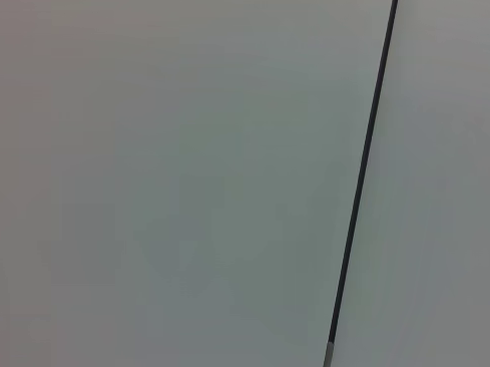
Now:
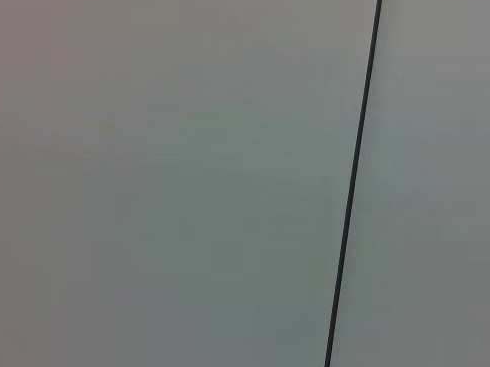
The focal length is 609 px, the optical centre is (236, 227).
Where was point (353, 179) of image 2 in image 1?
[381, 75]
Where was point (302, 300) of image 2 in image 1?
[314, 215]
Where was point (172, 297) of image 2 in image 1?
[164, 207]
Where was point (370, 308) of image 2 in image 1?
[393, 225]
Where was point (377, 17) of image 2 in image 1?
out of view
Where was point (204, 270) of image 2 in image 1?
[202, 177]
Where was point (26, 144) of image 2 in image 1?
out of view
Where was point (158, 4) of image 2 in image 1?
out of view
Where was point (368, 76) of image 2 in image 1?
out of view
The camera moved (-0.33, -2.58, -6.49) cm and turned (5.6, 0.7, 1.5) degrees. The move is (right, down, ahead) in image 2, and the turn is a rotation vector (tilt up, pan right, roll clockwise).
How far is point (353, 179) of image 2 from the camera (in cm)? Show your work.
Match in image 1: (381, 75)
Lens distortion: small
Corrected for the turn = (381, 75) rotated by (-5.6, -0.7, -1.5) degrees = (367, 134)
Disparity in y = 134 - 179 = -45 px
Pixels from centre = 134 - 227 = -93 px
Depth = (focal length * move down - pixels from centre * move ahead) / disparity = (609 * (-2.58) - (-93) * (-6.49)) / (-45) = (-1571.22 - 603.57) / (-45) = -2174.79 / (-45) = 48.3 cm
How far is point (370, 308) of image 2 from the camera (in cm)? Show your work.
Match in image 1: (393, 225)
Lens distortion: small
Corrected for the turn = (393, 225) rotated by (-5.6, -0.7, -1.5) degrees = (386, 281)
Disparity in y = 281 - 308 = -27 px
Pixels from centre = 281 - 227 = 54 px
Depth = (focal length * move down - pixels from centre * move ahead) / disparity = (609 * (-2.58) - 54 * (-6.49)) / (-27) = (-1571.22 - (-350.46)) / (-27) = -1220.76 / (-27) = 45.2 cm
